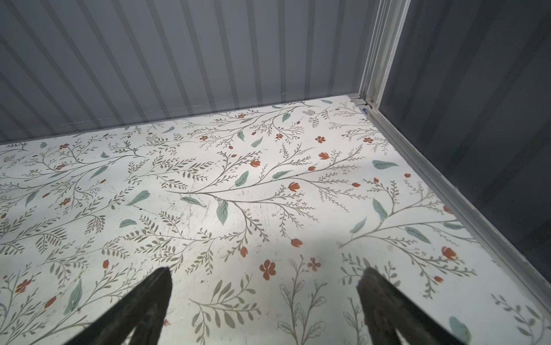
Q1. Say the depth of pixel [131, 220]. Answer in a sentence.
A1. Measured from the camera, pixel [131, 220] is 25.2 centimeters away.

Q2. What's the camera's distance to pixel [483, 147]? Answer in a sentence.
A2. From the viewpoint of this photo, pixel [483, 147] is 24.5 centimeters away.

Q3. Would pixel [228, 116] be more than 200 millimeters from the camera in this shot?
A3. yes

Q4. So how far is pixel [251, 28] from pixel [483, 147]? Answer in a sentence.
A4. Pixel [483, 147] lies at a distance from pixel [251, 28] of about 39.7 centimeters.

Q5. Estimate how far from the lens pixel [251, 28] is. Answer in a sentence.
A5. Pixel [251, 28] is at a depth of 36.8 centimeters.

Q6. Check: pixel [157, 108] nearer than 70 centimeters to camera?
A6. yes

